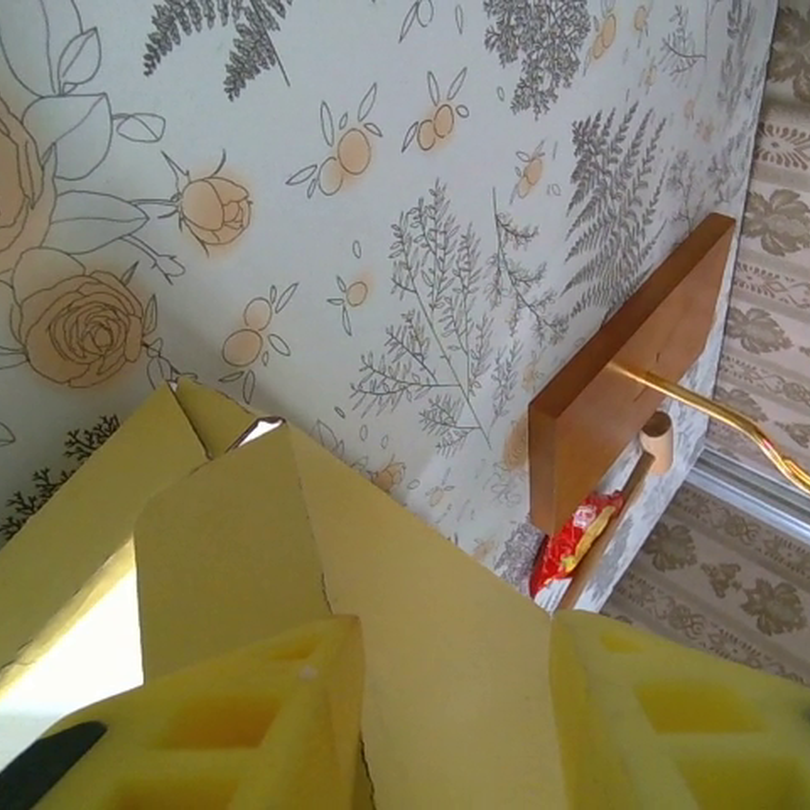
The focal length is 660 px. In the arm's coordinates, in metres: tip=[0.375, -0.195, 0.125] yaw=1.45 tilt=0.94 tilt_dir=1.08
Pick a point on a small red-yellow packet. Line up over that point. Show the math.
Small red-yellow packet: pixel (576, 537)
Where the gripper would land: (286, 522)
Offset right in the picture ≈ 0.232 m
Offset up in the picture ≈ -0.292 m
Picture right, in the arm's axes = (cos(yaw), sin(yaw)) = (cos(1.45), sin(1.45)) = (0.121, 0.993)
Picture up, in the arm's axes = (-sin(yaw), cos(yaw)) = (-0.993, 0.121)
Move = offset right × picture right + offset up × picture up = 0.232 × (0.121, 0.993) + (-0.292) × (-0.993, 0.121) = (0.318, 0.195) m
Goal = tip + move = (0.375, -0.195) + (0.318, 0.195) = (0.693, 0.000) m
Distance to move = √(0.318² + 0.195²) = 0.373 m
Lined up before the move (within 0.02 m)? 0.373 ≥ 0.02, so no
